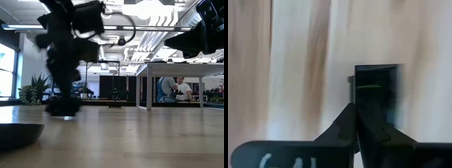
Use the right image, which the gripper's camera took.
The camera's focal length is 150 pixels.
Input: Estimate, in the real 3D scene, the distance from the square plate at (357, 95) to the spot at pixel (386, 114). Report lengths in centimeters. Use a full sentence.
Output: The square plate at (357, 95) and the spot at pixel (386, 114) sit about 3.6 cm from each other.
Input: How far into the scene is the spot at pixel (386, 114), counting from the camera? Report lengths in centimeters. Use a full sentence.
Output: The camera's distance to the spot at pixel (386, 114) comes out to 13.7 cm.
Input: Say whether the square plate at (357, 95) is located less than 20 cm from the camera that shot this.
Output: Yep.
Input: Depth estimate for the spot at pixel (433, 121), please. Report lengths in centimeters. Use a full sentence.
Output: The camera sees the spot at pixel (433, 121) at a depth of 15.5 cm.
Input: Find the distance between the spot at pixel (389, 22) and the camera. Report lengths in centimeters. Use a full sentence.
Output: The camera depth at the spot at pixel (389, 22) is 13.1 cm.
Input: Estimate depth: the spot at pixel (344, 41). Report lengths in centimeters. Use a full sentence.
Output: Seen from the camera, the spot at pixel (344, 41) lies at a depth of 12.3 cm.
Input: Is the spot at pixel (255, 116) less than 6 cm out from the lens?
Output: Nope.
